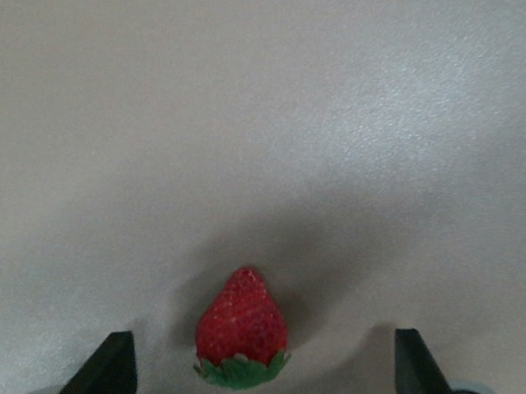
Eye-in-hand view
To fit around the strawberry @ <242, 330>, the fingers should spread 3 centimeters.
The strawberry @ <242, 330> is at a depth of 14 centimeters.
